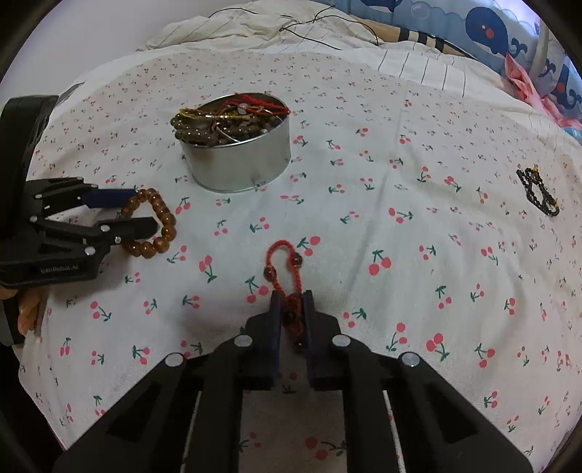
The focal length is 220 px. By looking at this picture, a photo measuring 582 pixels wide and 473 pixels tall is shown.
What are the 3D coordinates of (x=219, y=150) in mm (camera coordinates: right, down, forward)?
(-51, -66, 142)

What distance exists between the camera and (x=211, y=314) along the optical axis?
0.119m

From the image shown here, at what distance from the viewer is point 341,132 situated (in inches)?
8.17

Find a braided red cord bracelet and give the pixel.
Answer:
(287, 269)

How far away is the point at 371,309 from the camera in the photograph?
0.115 metres

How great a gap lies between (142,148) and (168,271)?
0.693 ft

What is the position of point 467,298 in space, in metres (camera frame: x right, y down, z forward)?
(0.112, 0.035, 0.108)

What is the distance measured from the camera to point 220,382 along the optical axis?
5.6cm

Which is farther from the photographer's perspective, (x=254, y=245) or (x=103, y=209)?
(x=103, y=209)

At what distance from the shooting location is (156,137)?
0.793ft

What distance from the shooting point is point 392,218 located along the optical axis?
5.49 inches

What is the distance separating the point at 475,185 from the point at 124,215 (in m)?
0.335

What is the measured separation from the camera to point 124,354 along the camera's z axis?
0.092 m

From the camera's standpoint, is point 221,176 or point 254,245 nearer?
point 254,245

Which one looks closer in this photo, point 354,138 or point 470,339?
point 470,339

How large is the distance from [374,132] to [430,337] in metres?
0.199

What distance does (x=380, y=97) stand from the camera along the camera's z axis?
0.275m

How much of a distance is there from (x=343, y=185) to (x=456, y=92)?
1.656 ft
